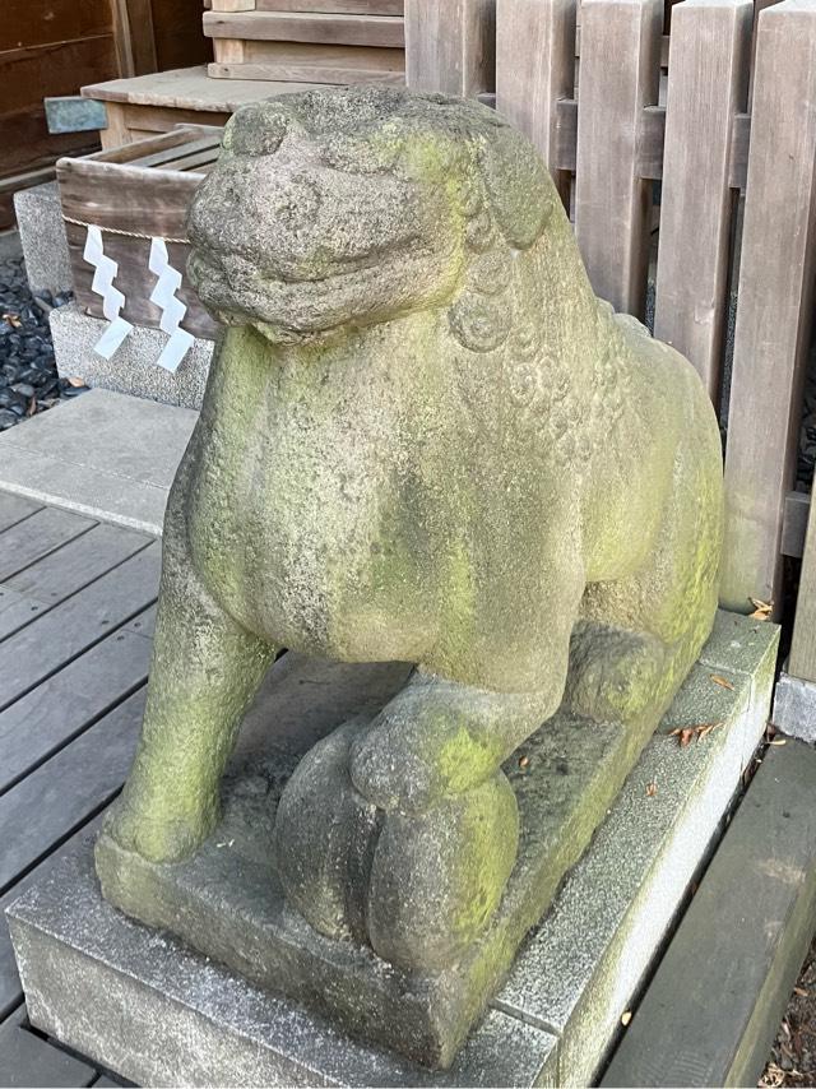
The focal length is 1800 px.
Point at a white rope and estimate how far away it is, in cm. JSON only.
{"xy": [124, 232], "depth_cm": 266.2}
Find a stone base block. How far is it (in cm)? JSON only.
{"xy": [128, 360], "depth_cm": 276.9}
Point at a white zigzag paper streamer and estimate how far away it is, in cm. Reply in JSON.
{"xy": [168, 306], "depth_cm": 266.3}
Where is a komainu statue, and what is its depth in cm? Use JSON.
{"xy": [416, 508], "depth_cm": 140.2}
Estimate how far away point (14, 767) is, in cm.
188.7
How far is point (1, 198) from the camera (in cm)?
377.5
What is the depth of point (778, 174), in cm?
174.0
